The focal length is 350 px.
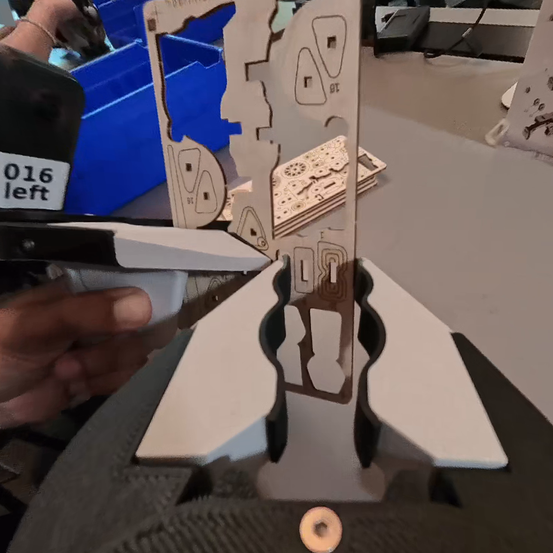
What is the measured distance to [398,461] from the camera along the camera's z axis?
0.07m

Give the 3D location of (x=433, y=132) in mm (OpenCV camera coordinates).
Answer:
(181, -161, 374)

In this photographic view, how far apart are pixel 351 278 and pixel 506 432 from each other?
0.268 ft

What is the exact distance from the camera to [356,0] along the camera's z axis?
0.362 feet

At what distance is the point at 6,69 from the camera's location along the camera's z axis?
0.19 m

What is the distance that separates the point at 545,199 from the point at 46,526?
350mm

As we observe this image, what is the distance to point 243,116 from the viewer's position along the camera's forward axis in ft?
0.47

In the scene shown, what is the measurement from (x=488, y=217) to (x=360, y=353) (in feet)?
0.54

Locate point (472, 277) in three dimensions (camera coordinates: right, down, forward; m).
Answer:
(0.149, 0.001, 0.241)

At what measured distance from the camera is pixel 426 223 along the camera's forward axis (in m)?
0.29

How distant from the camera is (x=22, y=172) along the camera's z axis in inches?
8.54

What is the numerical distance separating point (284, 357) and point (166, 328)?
58 millimetres

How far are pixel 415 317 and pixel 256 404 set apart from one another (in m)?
0.05

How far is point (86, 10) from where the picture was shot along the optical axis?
92.1 centimetres

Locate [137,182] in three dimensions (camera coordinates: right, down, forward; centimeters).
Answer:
(-16.1, -11.2, 45.4)

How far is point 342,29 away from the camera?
115mm

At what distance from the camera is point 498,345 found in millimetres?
203
